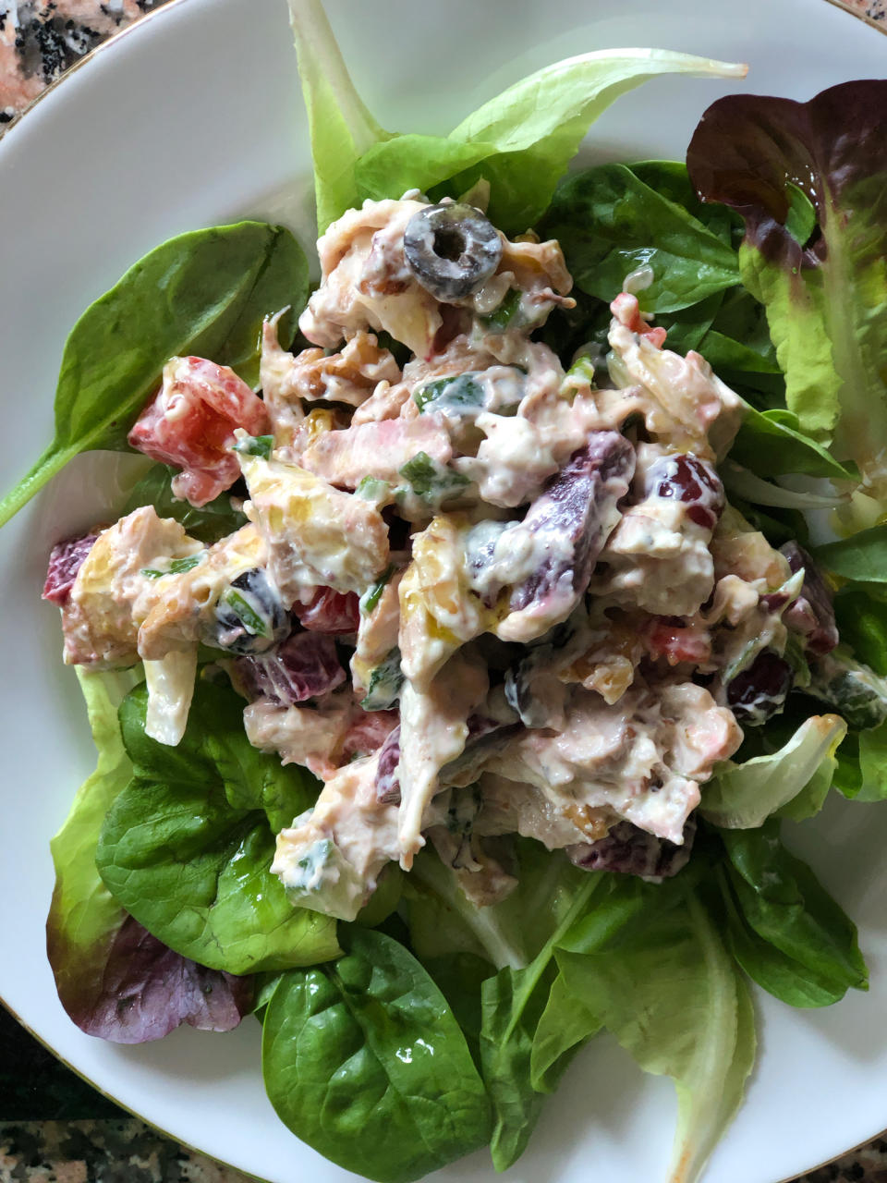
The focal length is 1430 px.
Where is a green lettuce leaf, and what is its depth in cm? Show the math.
Location: (103, 932)
Opposite edges: (78, 668), (149, 1038)
Span in the image = sqrt((149 - 78)^2 + (1038 - 668)^2) = 377 px
True span ≈ 6.0 cm
Distance from the camera = focal length * true span / span in the image = 1430 * 6.0 / 377 = 22.8 cm
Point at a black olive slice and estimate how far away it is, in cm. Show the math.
Location: (451, 250)
Opposite edges: (420, 210), (479, 286)
Span in the image = sqrt((479 - 420)^2 + (286 - 210)^2) = 96 px
True span ≈ 1.3 cm
Distance from the camera = focal length * true span / span in the image = 1430 * 1.3 / 96 = 19.4 cm
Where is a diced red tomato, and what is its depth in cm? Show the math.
Location: (199, 425)
Opposite edges: (188, 501), (207, 361)
Span in the image = sqrt((207 - 188)^2 + (501 - 361)^2) = 141 px
True span ≈ 2.1 cm
Distance from the camera = focal length * true span / span in the image = 1430 * 2.1 / 141 = 21.3 cm
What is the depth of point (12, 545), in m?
0.225
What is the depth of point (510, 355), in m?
0.202
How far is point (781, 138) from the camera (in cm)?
20.5
